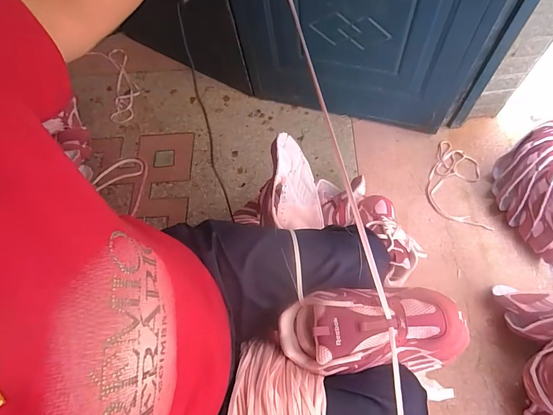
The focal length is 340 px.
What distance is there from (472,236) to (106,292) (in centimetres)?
99.6

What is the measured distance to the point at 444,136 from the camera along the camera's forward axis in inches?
43.04

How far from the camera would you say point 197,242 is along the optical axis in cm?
54.7

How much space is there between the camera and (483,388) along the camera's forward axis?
2.694 ft

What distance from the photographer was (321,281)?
0.511 m

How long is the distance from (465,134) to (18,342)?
1.234 metres

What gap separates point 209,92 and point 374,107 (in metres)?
0.608

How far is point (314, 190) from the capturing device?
0.754 m

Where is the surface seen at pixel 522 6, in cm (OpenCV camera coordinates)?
(55.6, -45.4, 69.4)

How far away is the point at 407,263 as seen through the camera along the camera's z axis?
0.704 meters

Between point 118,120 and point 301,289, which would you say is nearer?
point 301,289

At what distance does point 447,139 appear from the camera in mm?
1086

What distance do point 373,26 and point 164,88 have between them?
0.878 m

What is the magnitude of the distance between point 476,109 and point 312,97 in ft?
1.841

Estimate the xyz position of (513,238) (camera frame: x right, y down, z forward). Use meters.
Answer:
(0.700, 0.092, 0.946)

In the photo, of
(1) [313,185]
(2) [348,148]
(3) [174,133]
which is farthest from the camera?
(3) [174,133]

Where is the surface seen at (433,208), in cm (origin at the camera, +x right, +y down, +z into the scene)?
(47.6, 0.1, 98.9)

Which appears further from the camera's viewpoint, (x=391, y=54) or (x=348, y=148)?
(x=348, y=148)

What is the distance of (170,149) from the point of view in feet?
3.957

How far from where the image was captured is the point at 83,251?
0.225 m

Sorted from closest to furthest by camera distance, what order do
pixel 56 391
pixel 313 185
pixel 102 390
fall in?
pixel 56 391, pixel 102 390, pixel 313 185

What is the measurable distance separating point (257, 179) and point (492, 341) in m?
0.793

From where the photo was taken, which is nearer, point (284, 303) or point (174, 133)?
point (284, 303)
